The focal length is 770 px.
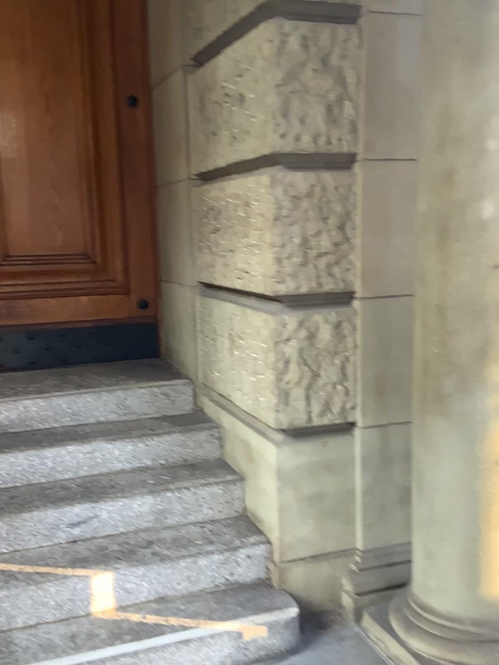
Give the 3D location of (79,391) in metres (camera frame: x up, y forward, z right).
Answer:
(-0.29, 3.74, -0.82)

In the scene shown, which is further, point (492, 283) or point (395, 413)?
point (395, 413)

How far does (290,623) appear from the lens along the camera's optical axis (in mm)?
2795

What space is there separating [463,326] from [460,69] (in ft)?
2.55

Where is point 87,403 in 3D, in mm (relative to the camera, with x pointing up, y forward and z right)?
(-335, 3671, -773)

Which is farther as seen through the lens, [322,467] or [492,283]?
[322,467]

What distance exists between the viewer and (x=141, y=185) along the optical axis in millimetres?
4281

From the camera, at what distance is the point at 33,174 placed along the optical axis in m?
4.06

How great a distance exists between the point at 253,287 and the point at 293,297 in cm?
21

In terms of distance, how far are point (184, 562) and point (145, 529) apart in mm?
230

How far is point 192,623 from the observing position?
2715 mm

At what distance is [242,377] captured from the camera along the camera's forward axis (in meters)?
3.18

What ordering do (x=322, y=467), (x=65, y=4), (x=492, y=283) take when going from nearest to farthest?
(x=492, y=283)
(x=322, y=467)
(x=65, y=4)

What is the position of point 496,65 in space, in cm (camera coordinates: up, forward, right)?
(79, 229, 73)

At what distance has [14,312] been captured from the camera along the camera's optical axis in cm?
412

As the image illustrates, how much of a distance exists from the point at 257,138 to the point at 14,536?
178cm

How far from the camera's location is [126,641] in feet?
8.60

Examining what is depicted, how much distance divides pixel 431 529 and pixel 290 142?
4.71 ft

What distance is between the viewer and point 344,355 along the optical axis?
296cm

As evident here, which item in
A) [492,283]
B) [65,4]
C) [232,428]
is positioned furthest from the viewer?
[65,4]

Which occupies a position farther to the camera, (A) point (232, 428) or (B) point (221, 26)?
(A) point (232, 428)

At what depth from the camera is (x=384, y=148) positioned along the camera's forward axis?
2.88m

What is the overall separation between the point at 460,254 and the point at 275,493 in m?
1.17
